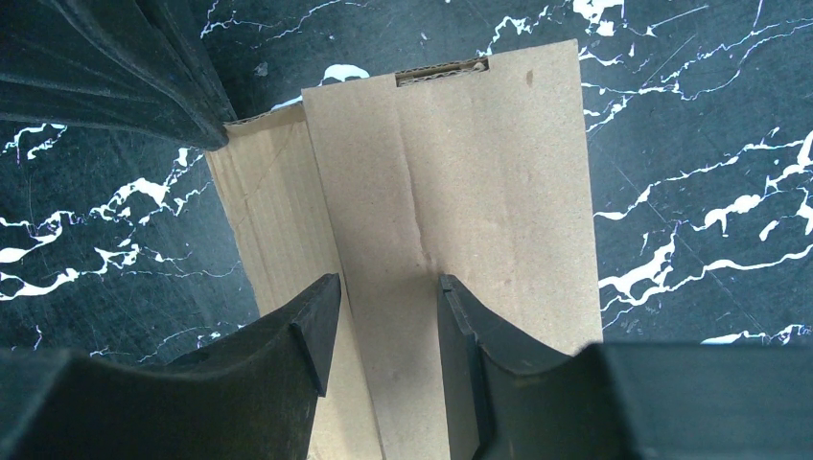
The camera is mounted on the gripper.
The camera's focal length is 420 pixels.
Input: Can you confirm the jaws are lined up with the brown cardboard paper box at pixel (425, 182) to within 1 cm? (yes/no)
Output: no
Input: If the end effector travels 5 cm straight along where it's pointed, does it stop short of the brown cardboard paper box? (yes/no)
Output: no
